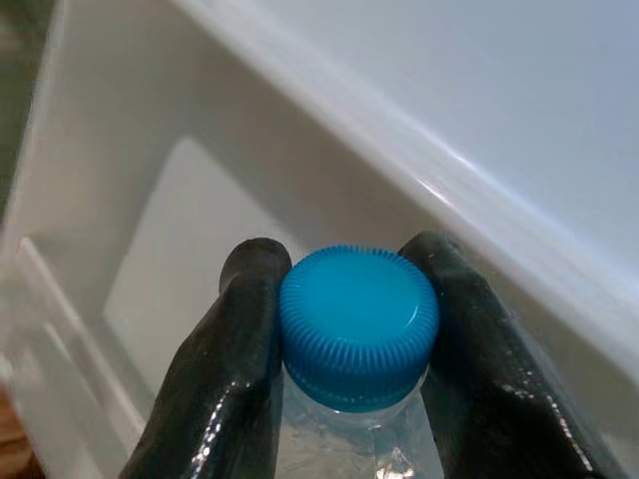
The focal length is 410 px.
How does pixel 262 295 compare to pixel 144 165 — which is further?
pixel 144 165

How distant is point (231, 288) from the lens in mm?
73

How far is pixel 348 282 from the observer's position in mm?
74

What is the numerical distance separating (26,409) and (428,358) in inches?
13.20

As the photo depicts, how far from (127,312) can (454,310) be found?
32.9cm

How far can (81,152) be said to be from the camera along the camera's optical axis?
11.14 inches

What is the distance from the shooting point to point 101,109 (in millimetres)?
270

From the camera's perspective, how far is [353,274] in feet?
0.248

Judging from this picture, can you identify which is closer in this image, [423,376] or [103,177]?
[423,376]

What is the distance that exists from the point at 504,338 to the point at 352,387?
25mm

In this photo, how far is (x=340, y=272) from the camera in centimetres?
7.6

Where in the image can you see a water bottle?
(353, 439)

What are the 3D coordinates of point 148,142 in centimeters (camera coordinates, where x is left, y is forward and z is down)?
(12.6, 29.8, -6.8)

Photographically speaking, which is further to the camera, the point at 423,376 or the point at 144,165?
the point at 144,165

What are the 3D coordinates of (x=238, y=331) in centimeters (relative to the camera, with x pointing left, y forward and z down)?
(1.3, 6.3, 1.5)

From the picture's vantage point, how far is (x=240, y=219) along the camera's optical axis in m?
0.278

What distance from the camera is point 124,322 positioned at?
1.107 ft

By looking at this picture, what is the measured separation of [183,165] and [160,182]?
26 mm
